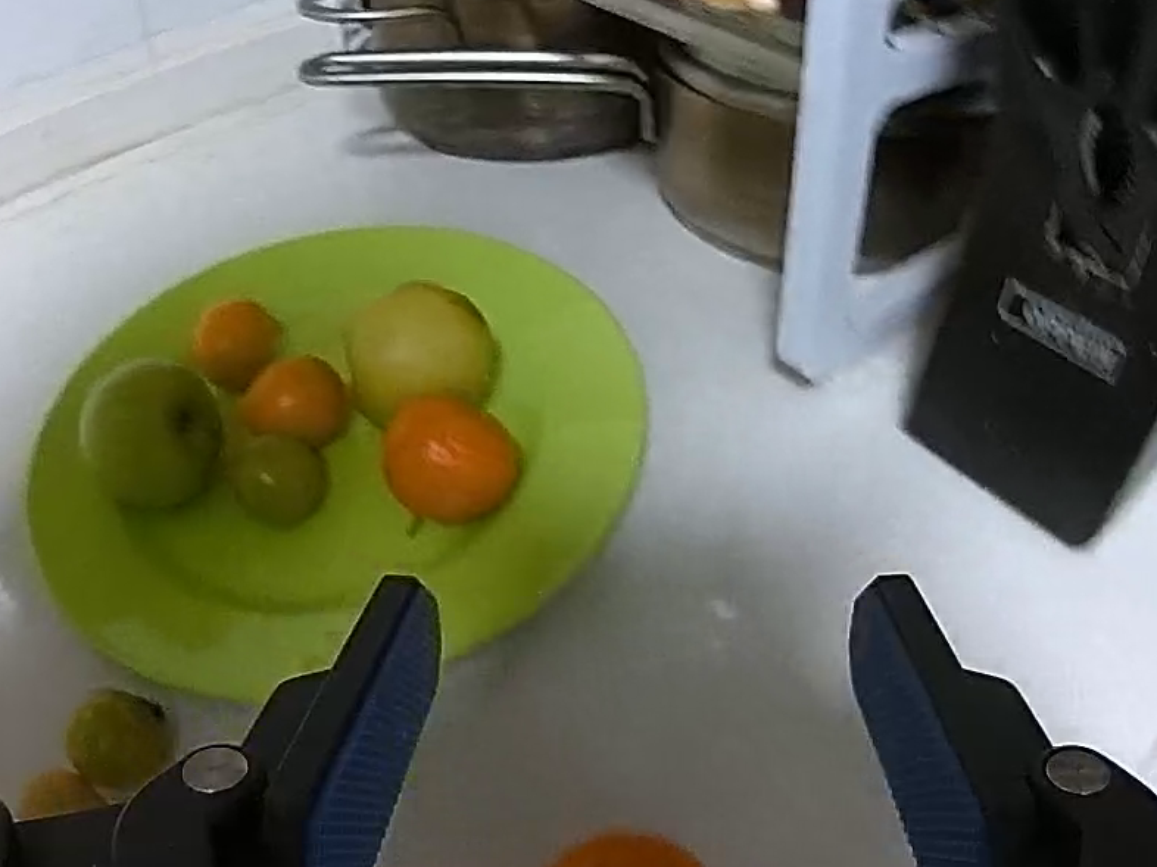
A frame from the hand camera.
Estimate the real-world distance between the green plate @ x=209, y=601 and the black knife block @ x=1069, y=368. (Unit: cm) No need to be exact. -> About 27 cm.
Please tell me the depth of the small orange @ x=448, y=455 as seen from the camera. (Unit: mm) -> About 255 mm.
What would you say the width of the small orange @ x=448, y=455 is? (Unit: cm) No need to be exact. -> About 4 cm.
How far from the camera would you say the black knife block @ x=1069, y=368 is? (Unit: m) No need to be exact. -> About 0.25 m.
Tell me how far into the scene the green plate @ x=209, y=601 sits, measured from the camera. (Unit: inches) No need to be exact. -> About 10 in.
